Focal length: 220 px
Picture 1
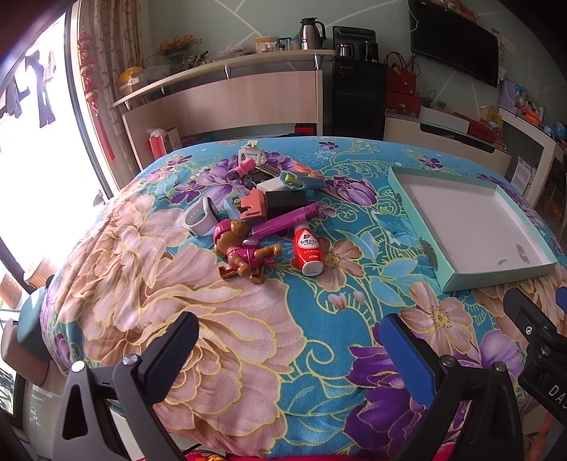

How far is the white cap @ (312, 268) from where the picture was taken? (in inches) Roughly 8.2 in.
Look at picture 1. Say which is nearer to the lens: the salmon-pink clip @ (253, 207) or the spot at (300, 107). The closer one is the salmon-pink clip @ (253, 207).
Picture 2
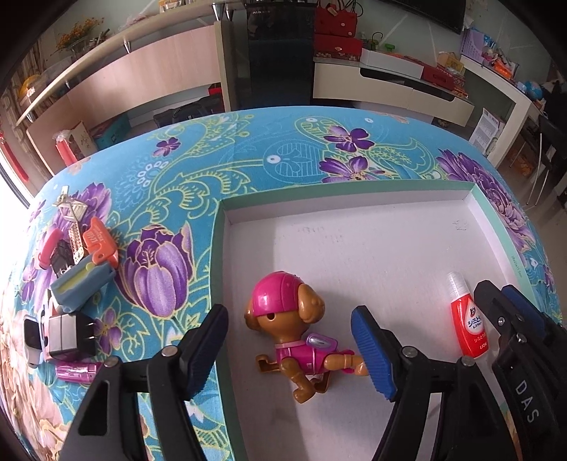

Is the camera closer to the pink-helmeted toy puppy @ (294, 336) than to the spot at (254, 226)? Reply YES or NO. YES
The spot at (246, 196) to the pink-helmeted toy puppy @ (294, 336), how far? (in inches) Somewhere around 4.3 in.
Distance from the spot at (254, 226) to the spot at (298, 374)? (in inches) 4.9 in or so.
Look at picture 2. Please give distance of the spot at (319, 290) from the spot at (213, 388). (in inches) Straight line: 4.1 in.
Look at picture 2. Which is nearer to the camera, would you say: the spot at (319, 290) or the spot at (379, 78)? Should be the spot at (319, 290).
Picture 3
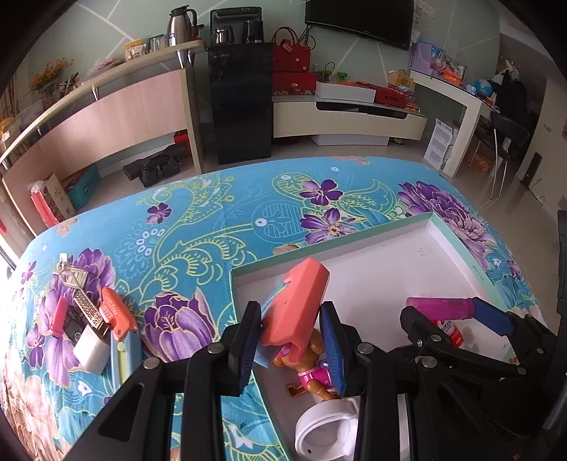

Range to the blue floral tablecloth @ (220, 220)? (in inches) It's 11.0 in away.
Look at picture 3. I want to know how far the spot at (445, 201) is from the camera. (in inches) Estimated at 13.2 in.
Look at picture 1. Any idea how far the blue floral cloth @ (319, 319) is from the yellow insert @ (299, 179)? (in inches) Roughly 7.0 in.
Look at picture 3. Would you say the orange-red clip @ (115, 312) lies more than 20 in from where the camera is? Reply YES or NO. NO
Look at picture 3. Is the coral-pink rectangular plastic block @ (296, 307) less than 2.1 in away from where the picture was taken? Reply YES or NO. NO
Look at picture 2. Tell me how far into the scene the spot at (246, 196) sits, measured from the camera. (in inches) Estimated at 6.5 in.
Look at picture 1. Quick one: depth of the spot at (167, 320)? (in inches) Maybe 7.3 in.
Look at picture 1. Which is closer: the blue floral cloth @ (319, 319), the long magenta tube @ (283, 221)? The blue floral cloth is closer to the camera.
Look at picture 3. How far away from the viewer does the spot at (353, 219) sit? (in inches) Around 11.6 in.
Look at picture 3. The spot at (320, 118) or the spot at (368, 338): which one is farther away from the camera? My answer is the spot at (320, 118).
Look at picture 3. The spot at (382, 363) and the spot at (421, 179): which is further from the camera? My answer is the spot at (421, 179).
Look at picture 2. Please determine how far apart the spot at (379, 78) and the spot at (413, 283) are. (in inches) roughly 53.5 in
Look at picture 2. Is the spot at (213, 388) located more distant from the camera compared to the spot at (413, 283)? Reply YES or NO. NO
